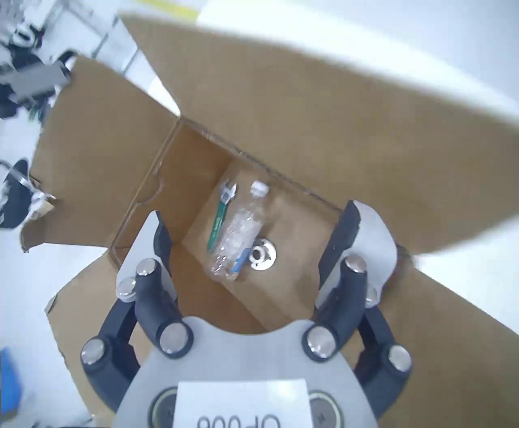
Given the round silver metal fitting @ (x=261, y=253) and the white sticker @ (x=241, y=401), return the one closer to the camera.
A) the white sticker
B) the round silver metal fitting

A

From the camera, how far is the white cap @ (x=259, y=189)?
A) 848 mm
B) 535 mm
C) 1345 mm
D) 337 mm

D

distance the white sticker @ (x=241, y=401) and the white cap @ (x=259, y=189)
A) 198 mm
B) 303 mm
C) 464 mm

B

Teleop here, how wide is the round silver metal fitting @ (x=261, y=253) so I can set the jaws?
A) 45 mm
B) 67 mm

A

